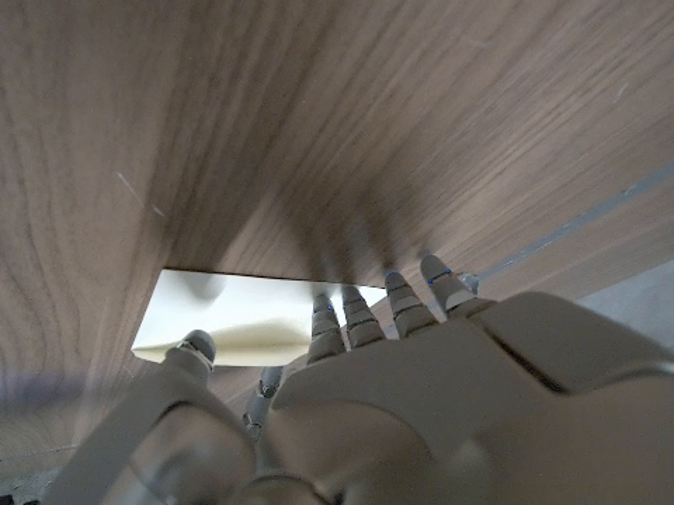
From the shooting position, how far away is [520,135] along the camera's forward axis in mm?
127

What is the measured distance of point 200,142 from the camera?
0.291 ft

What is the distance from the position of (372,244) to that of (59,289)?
0.471 feet

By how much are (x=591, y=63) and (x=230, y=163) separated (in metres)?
0.120

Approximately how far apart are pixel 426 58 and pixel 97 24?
7.8 cm

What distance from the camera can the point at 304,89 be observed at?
0.279 ft

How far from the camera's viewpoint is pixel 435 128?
111 mm

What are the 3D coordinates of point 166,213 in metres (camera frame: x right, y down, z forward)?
(-0.061, -0.013, 0.107)

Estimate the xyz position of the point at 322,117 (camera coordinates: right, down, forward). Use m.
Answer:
(-0.005, -0.037, 0.094)

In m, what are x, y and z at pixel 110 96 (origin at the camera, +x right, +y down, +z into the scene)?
(-0.054, -0.034, 0.072)

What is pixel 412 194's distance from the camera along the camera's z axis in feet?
0.454

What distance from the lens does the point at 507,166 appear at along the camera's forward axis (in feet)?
0.463

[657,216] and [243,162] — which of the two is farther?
[657,216]

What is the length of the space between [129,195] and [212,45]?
0.053 metres

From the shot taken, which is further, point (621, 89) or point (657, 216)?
point (657, 216)

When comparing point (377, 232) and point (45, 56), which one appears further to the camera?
point (377, 232)

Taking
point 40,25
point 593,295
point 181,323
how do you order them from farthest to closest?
1. point 593,295
2. point 181,323
3. point 40,25

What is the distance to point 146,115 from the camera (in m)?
0.078

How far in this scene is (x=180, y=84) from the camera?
0.245 ft

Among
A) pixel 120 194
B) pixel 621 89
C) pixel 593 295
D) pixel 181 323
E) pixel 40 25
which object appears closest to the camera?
pixel 40 25

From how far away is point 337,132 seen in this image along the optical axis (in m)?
0.101

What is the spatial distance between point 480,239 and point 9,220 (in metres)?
0.214
